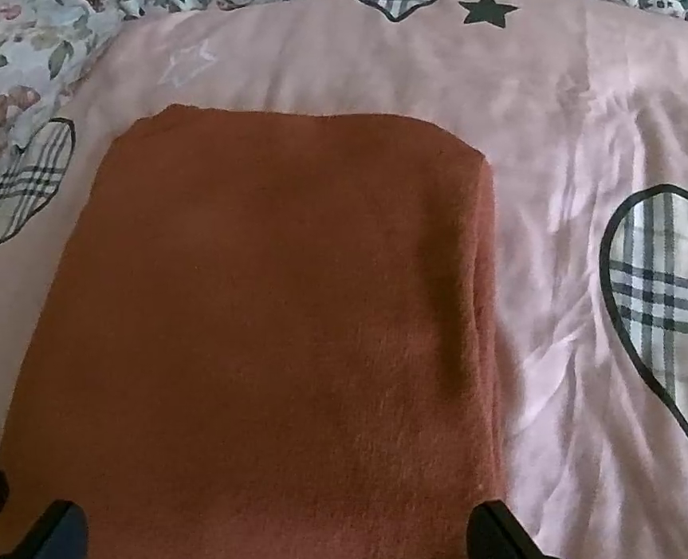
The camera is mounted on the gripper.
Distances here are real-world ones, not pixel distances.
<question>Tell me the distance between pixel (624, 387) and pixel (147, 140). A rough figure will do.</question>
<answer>It's about 12 inches.</answer>
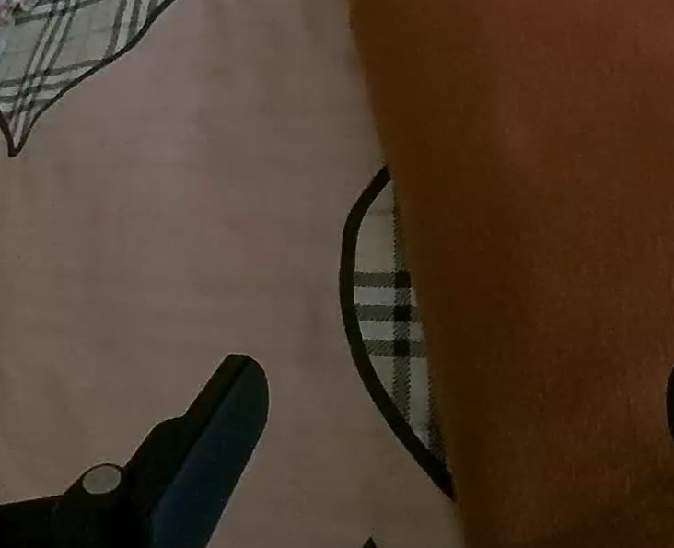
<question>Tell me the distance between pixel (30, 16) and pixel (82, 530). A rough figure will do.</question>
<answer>It's about 15 inches.</answer>
